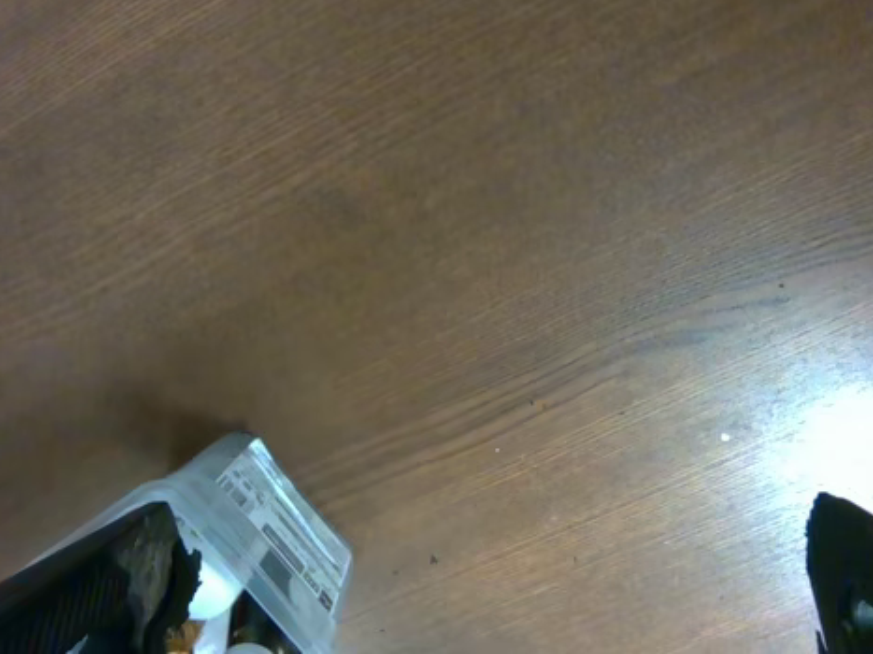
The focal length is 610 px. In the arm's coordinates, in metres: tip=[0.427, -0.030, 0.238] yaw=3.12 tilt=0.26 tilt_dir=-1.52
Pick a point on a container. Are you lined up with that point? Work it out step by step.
Container: pixel (271, 548)
Going straight down, the gripper lands at: (482, 302)
Error right in the image ≈ -0.101 m
Error up in the image ≈ -0.110 m
Image right, in the arm's axes = (cos(yaw), sin(yaw)) = (cos(3.12), sin(3.12)) = (-1.000, 0.022)
Image up, in the arm's axes = (-sin(yaw), cos(yaw)) = (-0.022, -1.000)
Move = error right × image right + error up × image up = -0.101 × (-1.000, 0.022) + (-0.110) × (-0.022, -1.000) = (0.103, 0.108) m
Goal = tip + move = (0.427, -0.030) + (0.103, 0.108) = (0.530, 0.078) m
Distance to move = √(0.103² + 0.108²) = 0.149 m
Lined up (within 0.02 m)? 0.149 ≥ 0.02, so no
